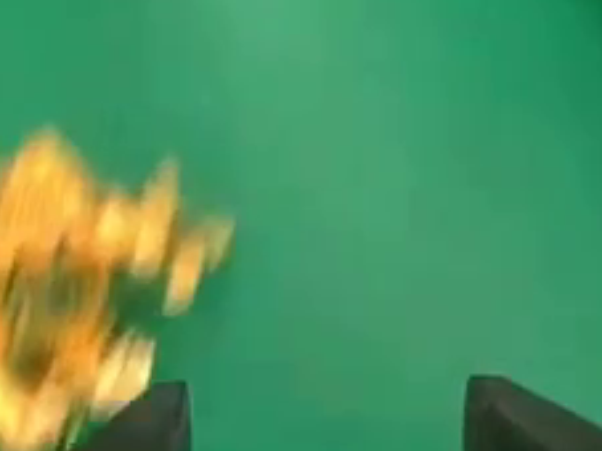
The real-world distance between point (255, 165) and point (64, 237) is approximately 0.062m.
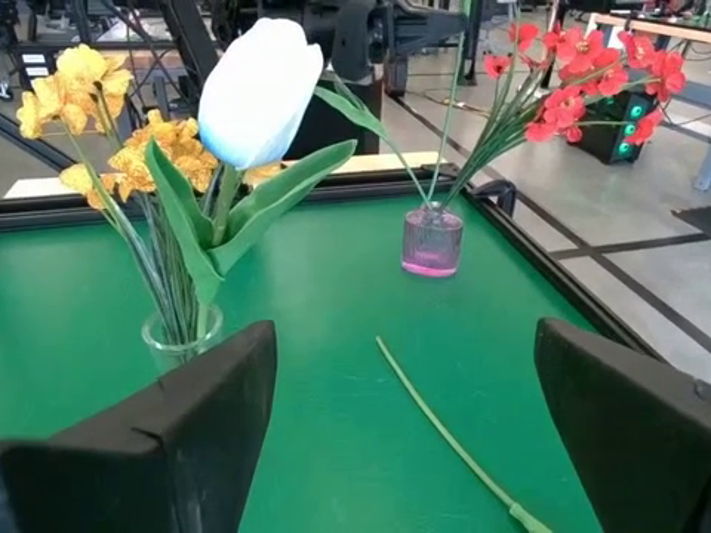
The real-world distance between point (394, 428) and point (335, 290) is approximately 0.198m.
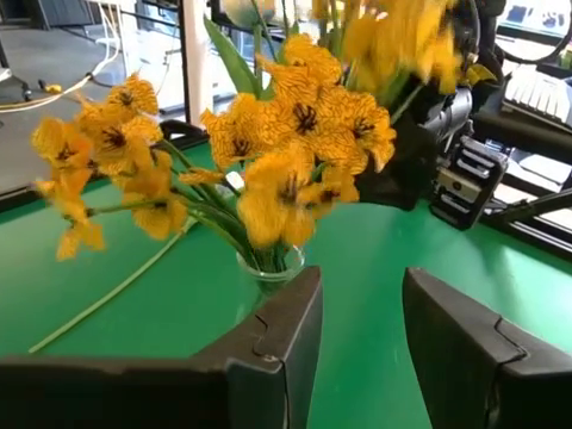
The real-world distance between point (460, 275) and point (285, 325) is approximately 0.491m.
